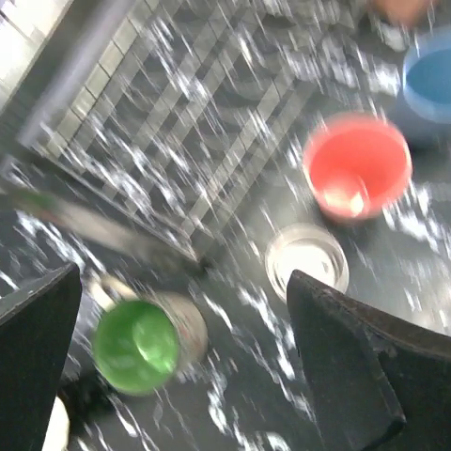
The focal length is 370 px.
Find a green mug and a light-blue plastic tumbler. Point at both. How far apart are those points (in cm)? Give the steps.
Green mug: pixel (149, 337), depth ≈ 48.6 cm
Light-blue plastic tumbler: pixel (446, 89), depth ≈ 37.2 cm
Difference in the image plane ≈ 42.5 cm
Depth difference = 48.6 − 37.2 = 11.4 cm
Total distance = √(difference in the image plane² + depth difference²) = √(42.5² + 11.4²) = 44.0 cm
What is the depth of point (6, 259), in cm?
59.1
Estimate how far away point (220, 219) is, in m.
0.491
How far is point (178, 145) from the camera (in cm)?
52.6
